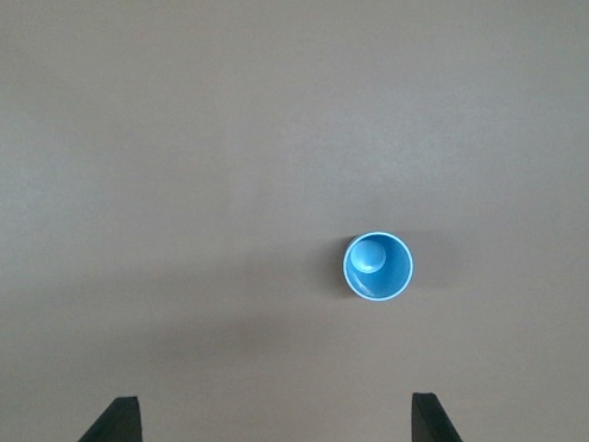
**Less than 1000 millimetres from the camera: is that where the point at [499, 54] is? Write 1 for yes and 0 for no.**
1

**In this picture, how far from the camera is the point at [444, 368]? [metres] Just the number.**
0.623

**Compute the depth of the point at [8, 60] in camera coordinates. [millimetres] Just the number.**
641

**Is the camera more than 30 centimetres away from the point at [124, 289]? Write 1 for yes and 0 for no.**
1

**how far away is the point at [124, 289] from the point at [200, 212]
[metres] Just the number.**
0.154

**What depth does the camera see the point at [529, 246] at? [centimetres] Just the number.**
60.9

